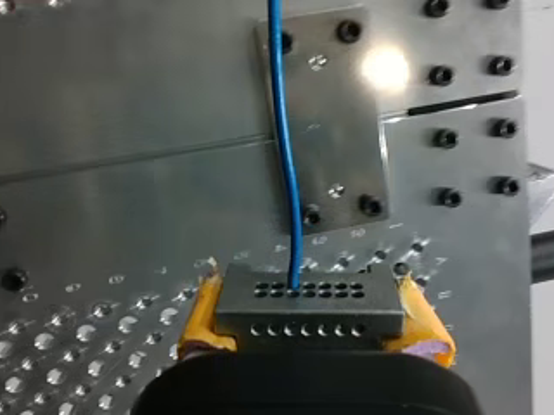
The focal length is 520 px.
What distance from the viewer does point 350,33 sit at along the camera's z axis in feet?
0.767

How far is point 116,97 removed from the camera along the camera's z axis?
0.232 m

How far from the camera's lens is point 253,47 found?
0.233m

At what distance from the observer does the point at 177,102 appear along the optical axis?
23.5 centimetres

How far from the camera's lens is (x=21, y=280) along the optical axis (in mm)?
246

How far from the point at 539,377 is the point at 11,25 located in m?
0.352

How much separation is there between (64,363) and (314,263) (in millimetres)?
132

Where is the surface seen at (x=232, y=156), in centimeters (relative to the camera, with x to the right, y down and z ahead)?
(-2.0, -2.4, 24.4)

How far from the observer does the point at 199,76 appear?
0.767 feet

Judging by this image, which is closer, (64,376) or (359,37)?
(359,37)

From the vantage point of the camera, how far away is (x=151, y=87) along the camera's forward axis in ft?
0.763

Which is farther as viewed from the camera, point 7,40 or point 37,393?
point 37,393

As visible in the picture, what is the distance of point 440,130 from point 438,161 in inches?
0.60

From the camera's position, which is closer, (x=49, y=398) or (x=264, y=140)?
(x=264, y=140)

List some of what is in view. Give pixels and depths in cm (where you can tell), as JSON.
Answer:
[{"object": "thin blue cable", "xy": [284, 130]}, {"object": "small bolted metal plate", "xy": [340, 130], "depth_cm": 24.3}, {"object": "dark grey multi-hole connector", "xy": [309, 303]}]

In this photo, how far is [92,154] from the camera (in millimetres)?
237

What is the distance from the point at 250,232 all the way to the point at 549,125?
19.4 cm

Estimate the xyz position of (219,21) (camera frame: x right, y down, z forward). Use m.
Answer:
(-0.025, -0.080, 0.229)
